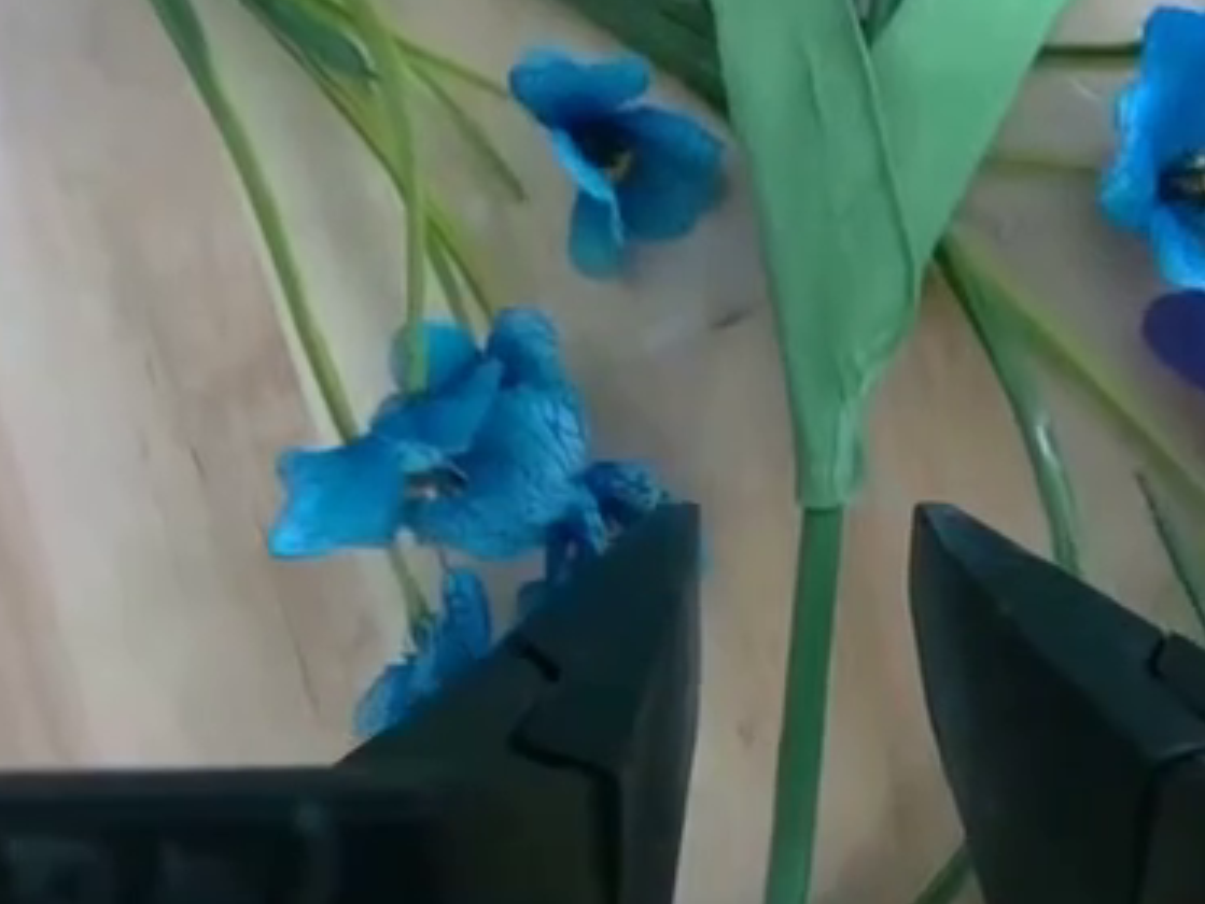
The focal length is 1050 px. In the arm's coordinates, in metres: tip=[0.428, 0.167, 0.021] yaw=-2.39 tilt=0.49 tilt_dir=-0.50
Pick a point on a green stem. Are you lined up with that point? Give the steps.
Green stem: pixel (802, 737)
Going straight down, the gripper lands at: (838, 549)
Gap right in the image ~ -0.005 m
Gap up in the image ~ -0.023 m
Image right, in the arm's axes = (cos(yaw), sin(yaw)) = (cos(-2.39), sin(-2.39)) = (-0.731, -0.683)
Image up, in the arm's axes = (-sin(yaw), cos(yaw)) = (0.683, -0.731)
Move = gap right * image right + gap up * image up = -0.005 * (-0.731, -0.683) + (-0.023) * (0.683, -0.731) = (-0.012, 0.020) m
Goal = tip + move = (0.428, 0.167) + (-0.012, 0.020) = (0.416, 0.187) m
Length of the move = sqrt((-0.012)**2 + 0.020**2) = 0.023 m
Lined up (within 0.02 m)? 0.023 >= 0.02, so no
